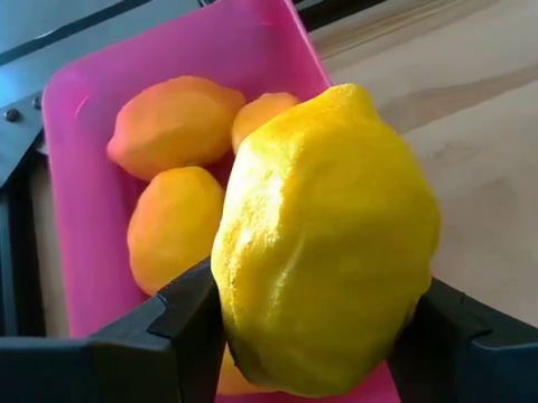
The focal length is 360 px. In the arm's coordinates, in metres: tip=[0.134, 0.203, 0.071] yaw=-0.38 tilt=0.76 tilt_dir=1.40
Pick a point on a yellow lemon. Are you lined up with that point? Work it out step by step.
Yellow lemon: pixel (323, 242)
Where the gripper would land if lowered vertically: (303, 267)
Error right in the image ~ 0.008 m
Error up in the image ~ -0.007 m, after correcting for the viewing angle (in raw pixels, the point is above the landing spot)
Image right, in the arm's axes = (cos(yaw), sin(yaw)) = (cos(-0.38), sin(-0.38)) = (0.929, -0.371)
Image up, in the arm's axes = (-sin(yaw), cos(yaw)) = (0.371, 0.929)
Move = error right * image right + error up * image up = 0.008 * (0.929, -0.371) + (-0.007) * (0.371, 0.929) = (0.005, -0.009) m
New position = tip + move = (0.134, 0.203) + (0.005, -0.009) = (0.139, 0.194) m
Length of the move = sqrt(0.005**2 + (-0.009)**2) = 0.010 m
Lined up (within 0.02 m)? 0.010 < 0.02, so yes
